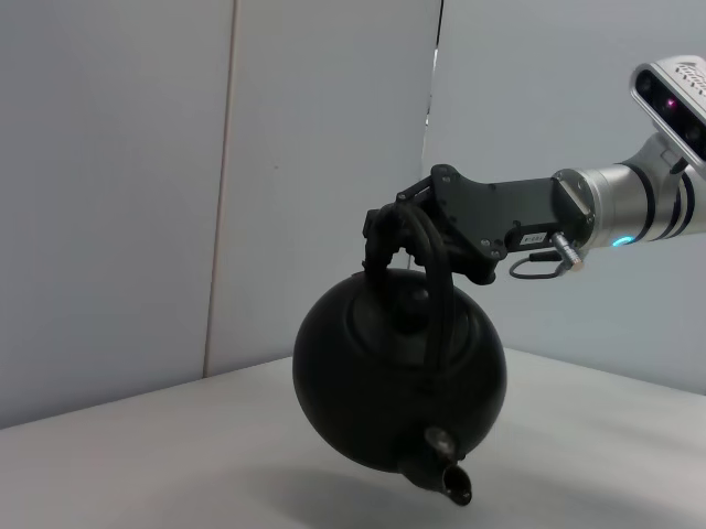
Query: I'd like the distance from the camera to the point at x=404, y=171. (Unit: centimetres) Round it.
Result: 93 cm
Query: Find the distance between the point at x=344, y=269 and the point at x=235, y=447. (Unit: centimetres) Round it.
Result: 37 cm
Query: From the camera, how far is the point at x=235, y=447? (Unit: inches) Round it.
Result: 20 in
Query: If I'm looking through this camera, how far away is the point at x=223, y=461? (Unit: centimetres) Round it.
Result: 47 cm
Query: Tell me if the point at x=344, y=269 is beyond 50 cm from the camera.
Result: yes
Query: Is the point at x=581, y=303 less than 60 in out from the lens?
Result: yes
